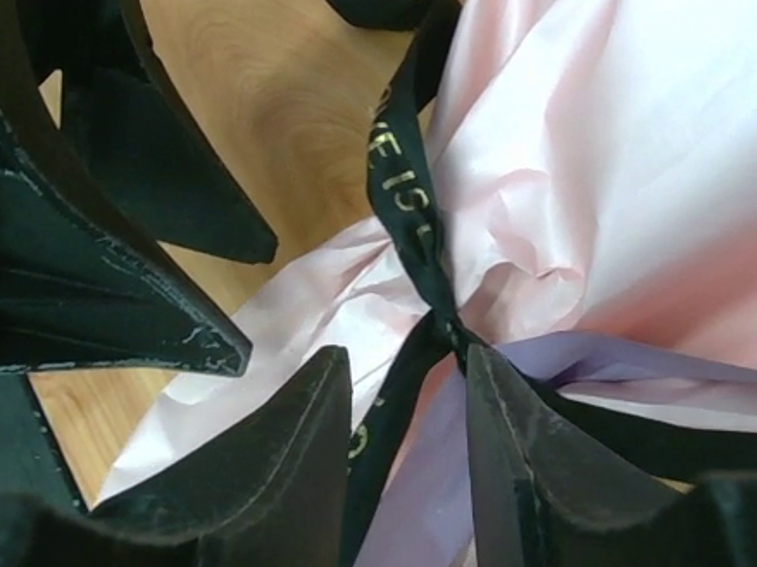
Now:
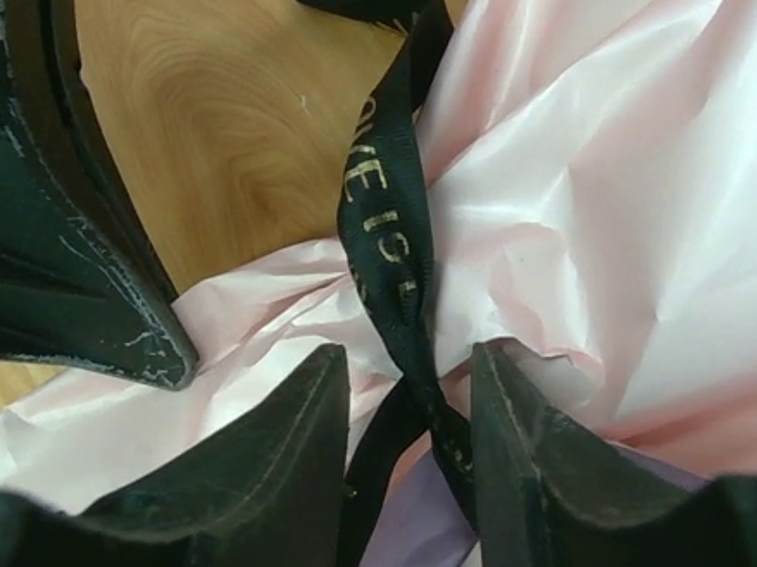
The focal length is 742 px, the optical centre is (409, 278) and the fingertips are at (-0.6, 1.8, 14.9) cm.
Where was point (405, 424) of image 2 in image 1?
[429, 350]
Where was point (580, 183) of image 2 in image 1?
[551, 127]
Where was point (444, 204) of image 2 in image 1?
[451, 163]
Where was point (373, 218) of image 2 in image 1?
[391, 178]
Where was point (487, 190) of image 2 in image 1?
[484, 147]
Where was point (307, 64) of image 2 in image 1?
[369, 78]
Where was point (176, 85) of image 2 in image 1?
[273, 116]
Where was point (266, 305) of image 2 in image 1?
[339, 275]
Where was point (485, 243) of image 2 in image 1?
[485, 191]
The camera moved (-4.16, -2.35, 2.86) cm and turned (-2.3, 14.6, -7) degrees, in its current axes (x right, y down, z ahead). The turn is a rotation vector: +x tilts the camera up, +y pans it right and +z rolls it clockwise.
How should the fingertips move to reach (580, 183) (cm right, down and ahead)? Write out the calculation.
In image 1: (551, 127)
Lens distortion: small
Without the rotation = (551, 127) rotated by (2.3, -14.6, 7) degrees = (380, 106)
Parallax in x = 380 - 580 = -200 px
Pixels from centre = 380 - 409 = -29 px
Depth = (focal length · move right - pixels from centre · move ahead) / parallax = (742 · (-4.16) - (-29) · 2.86) / (-200) = (-3086.72 - (-82.94)) / (-200) = -3003.78 / (-200) = 15.0 cm
Right of the camera = (x - centre x) · depth / focal length = (580 - 409) · 15.0 / 742 = 3.5 cm
Down from the camera = (y - centre y) · depth / focal length = (183 - 278) · 15.0 / 742 = -1.9 cm
From the fingertips = (right, down, depth) - fingertips = (3.5, -1.9, 15.0) - (-0.6, 1.8, 14.9) = (4.1, -3.7, 0.1) cm
Between the fingers? no
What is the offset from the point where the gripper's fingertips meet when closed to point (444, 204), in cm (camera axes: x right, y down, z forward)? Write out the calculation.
In image 1: (451, 163)
Lens distortion: small
Without the rotation = (451, 163) rotated by (2.3, -14.6, 7) degrees = (276, 124)
Parallax in x = 276 - 444 = -168 px
Pixels from centre = 276 - 409 = -133 px
Depth = (focal length · move right - pixels from centre · move ahead) / parallax = (742 · (-4.16) - (-133) · 2.86) / (-168) = (-3086.72 - (-380.38)) / (-168) = -2706.34 / (-168) = 16.1 cm
Right of the camera = (x - centre x) · depth / focal length = (444 - 409) · 16.1 / 742 = 0.8 cm
Down from the camera = (y - centre y) · depth / focal length = (204 - 278) · 16.1 / 742 = -1.6 cm
From the fingertips = (right, down, depth) - fingertips = (0.8, -1.6, 16.1) - (-0.6, 1.8, 14.9) = (1.4, -3.4, 1.2) cm
Between the fingers? no
